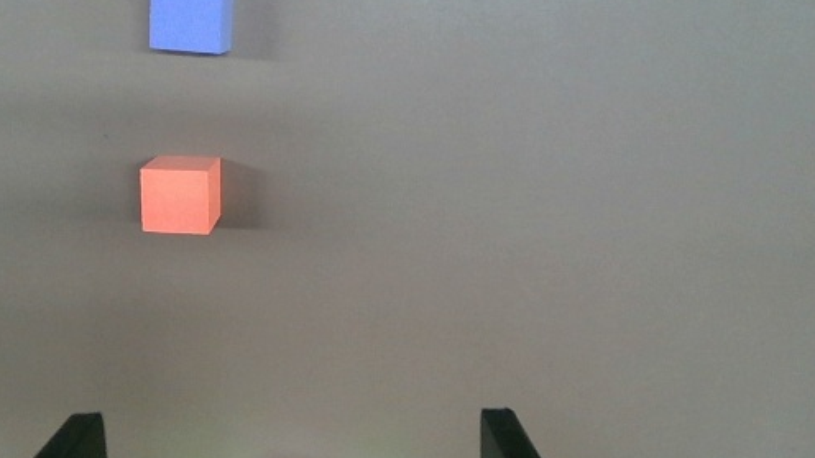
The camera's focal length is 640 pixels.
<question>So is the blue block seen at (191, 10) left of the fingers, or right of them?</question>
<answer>That's left.</answer>
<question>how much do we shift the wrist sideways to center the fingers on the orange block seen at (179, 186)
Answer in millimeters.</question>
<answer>About 126 millimeters to the left, I think.</answer>
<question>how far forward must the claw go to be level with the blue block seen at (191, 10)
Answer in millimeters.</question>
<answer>The blue block seen at (191, 10): 387 millimeters.</answer>
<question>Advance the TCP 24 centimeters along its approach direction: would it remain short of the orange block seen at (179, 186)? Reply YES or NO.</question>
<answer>YES</answer>
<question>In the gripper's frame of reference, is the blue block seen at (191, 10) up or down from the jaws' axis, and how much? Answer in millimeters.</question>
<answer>Go 165 millimeters up.</answer>
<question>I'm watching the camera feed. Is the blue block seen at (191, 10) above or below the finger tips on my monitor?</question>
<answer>The blue block seen at (191, 10) appears above the finger tips in the image.</answer>
